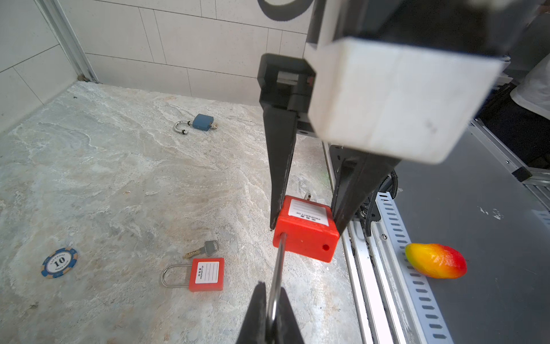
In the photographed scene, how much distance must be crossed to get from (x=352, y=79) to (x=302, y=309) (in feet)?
1.010

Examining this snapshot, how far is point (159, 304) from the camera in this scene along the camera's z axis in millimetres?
262

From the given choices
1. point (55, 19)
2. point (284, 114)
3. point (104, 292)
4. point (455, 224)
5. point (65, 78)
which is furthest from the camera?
point (65, 78)

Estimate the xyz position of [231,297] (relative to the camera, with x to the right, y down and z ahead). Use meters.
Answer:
(-0.048, 0.154, 0.277)

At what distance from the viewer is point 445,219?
0.398m

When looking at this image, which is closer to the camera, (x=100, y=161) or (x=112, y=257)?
(x=112, y=257)

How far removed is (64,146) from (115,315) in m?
0.369

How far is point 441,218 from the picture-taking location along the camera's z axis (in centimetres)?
39.8

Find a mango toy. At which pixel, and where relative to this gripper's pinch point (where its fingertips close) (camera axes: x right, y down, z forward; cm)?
(436, 260), offset (26.6, 6.2, 20.4)

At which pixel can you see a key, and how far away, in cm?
(205, 249), 31.1 cm

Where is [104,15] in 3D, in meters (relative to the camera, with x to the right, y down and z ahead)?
(-0.422, -0.409, 0.504)

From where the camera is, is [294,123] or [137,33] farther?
[137,33]

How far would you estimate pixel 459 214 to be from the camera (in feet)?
1.347

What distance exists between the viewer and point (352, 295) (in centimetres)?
29.6

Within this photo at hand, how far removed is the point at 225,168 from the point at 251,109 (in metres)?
0.235

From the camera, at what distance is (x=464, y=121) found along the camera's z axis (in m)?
0.037

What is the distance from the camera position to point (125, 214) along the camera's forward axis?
0.333 metres

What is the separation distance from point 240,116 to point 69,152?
38.3cm

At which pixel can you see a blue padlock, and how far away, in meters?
(202, 123), 0.486 meters

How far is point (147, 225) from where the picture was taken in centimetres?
32.5

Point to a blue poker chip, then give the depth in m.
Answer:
[60,263], 0.275 m
